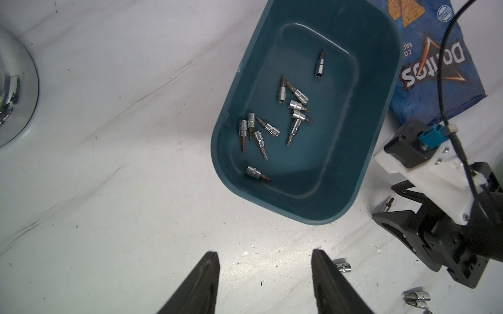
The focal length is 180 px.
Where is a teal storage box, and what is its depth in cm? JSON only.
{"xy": [315, 170], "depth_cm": 24.9}
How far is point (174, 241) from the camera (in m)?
0.220
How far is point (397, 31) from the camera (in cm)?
19.9
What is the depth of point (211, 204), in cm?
22.8
